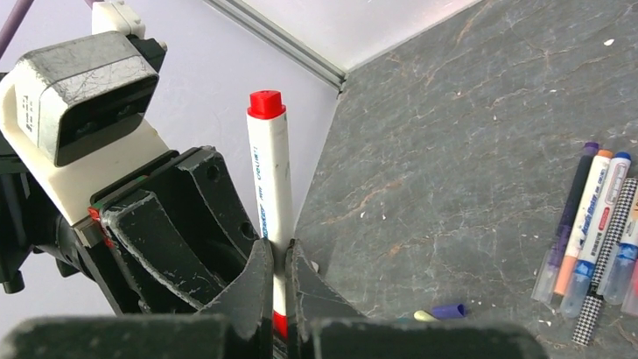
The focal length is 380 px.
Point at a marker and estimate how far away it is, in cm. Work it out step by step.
Position in the image: (619, 167)
Endpoints: (567, 317), (624, 152)
Span in the image = sqrt((624 - 567)^2 + (317 - 152)^2) = 175 px
Real span ≈ 13.5 cm
Depth = focal length * real span / span in the image = 380 * 13.5 / 175 = 29.3 cm
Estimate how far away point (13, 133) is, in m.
0.144
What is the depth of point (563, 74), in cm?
37.1
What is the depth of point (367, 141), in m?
0.622
